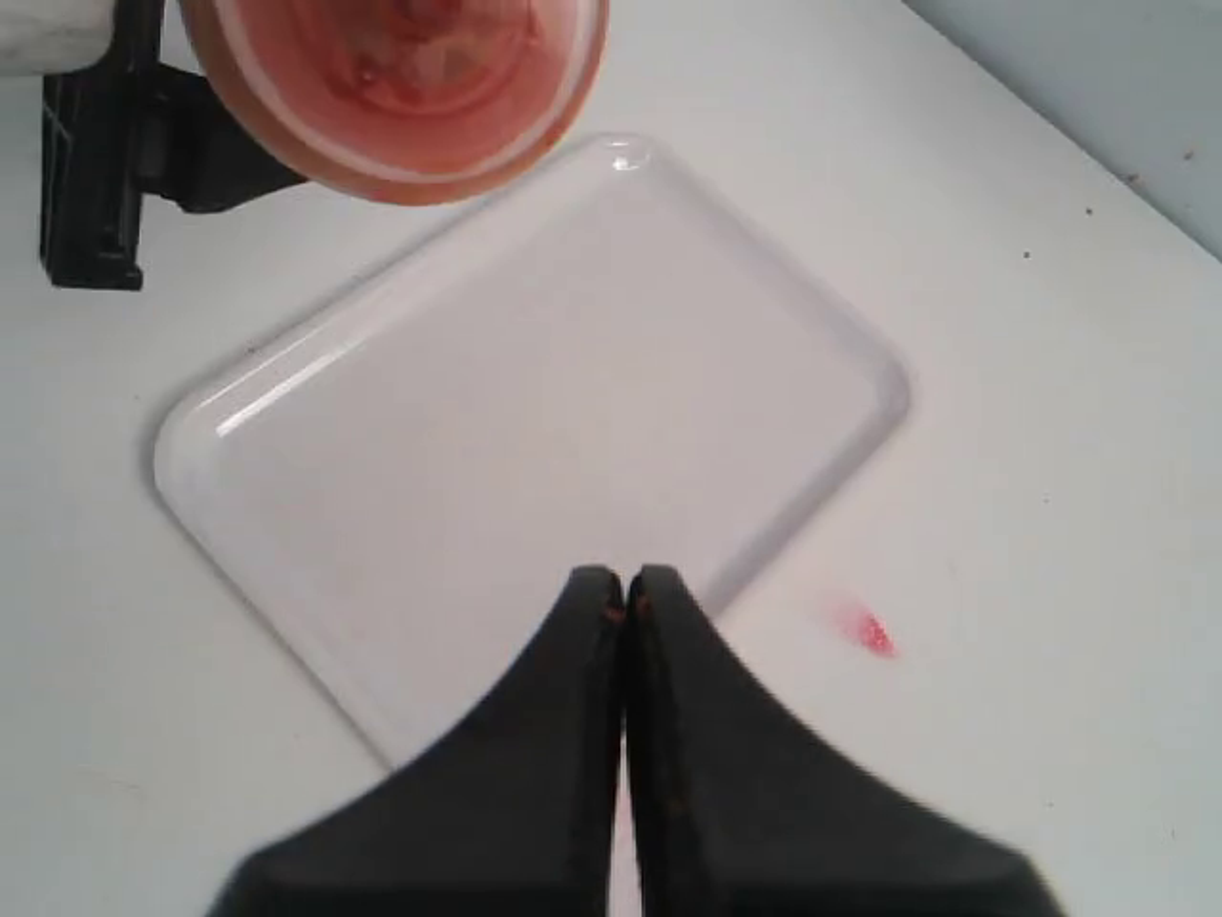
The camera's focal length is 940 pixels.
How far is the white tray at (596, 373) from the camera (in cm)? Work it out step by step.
Real size ≈ 26.7 cm
Opposite edges: (271, 623), (800, 277)
Apparent size = sqrt((800 - 271)^2 + (623 - 277)^2) = 632 px
Depth = focal length * real size / apparent size = 940 * 26.7 / 632 = 39.7 cm
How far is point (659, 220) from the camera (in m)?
0.43
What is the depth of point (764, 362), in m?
0.41
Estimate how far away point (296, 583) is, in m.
0.34
